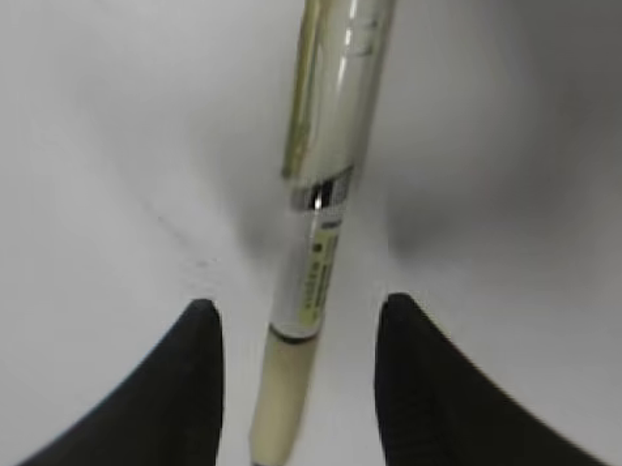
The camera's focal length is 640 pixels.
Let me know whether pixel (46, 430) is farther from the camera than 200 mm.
No

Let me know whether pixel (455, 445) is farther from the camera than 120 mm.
No

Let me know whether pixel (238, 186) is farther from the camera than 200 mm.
No

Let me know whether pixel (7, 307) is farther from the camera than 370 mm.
No

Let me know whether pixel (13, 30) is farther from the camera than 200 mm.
No

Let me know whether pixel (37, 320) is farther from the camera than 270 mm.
No

